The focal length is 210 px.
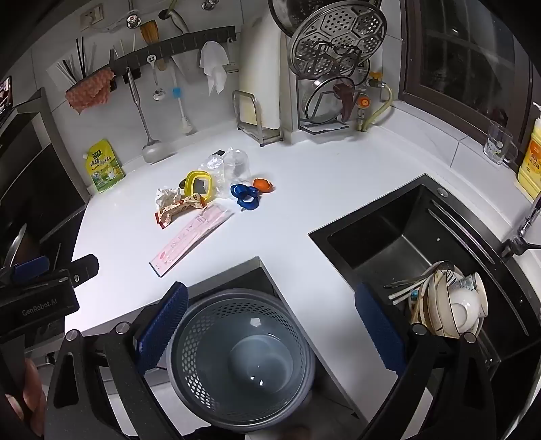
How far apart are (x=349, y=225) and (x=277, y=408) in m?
0.362

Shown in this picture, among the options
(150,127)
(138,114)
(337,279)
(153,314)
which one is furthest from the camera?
(150,127)

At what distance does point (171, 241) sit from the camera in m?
0.379

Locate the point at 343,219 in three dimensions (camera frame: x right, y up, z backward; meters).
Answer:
(0.138, 0.021, -0.385)

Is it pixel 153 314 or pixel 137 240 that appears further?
pixel 137 240

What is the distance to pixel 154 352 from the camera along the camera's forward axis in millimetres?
66

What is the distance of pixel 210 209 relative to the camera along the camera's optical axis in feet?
1.396

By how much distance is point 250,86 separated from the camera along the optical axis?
1.734 ft

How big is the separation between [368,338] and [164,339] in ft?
0.856

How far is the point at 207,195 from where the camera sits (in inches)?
17.59

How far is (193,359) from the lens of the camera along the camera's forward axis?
361mm

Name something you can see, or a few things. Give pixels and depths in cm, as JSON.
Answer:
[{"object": "black sink", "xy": [399, 244], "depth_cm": 55.6}]

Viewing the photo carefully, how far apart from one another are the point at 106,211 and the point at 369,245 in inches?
30.03

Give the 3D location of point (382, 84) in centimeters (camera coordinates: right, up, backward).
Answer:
(34.5, 45.4, -45.8)

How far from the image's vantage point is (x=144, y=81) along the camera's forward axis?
1.483 feet

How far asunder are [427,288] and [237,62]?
88.1cm

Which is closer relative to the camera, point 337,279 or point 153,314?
point 153,314

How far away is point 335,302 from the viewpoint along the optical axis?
0.280m
